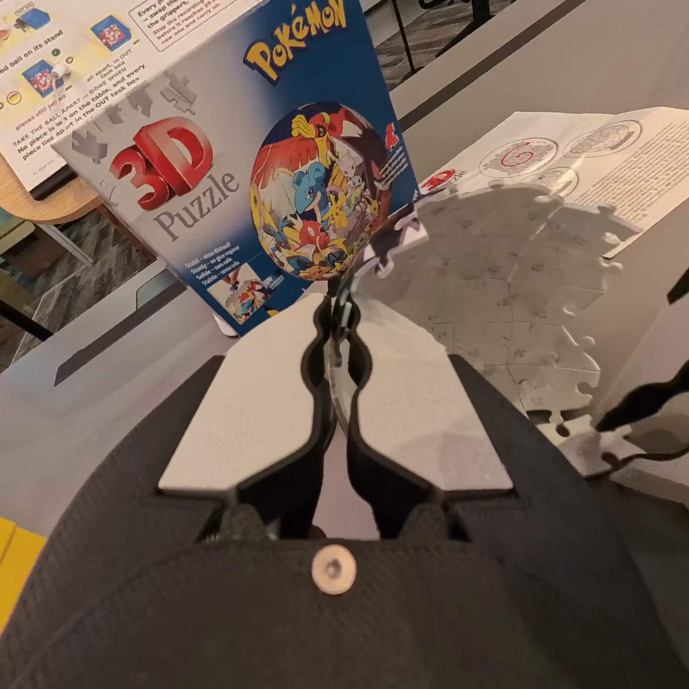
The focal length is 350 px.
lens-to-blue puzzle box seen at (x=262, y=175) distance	211mm
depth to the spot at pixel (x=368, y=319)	109mm
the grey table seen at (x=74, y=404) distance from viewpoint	394mm
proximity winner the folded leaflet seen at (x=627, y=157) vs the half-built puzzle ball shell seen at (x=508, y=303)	The half-built puzzle ball shell
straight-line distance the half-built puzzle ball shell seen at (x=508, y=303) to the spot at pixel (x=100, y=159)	207mm
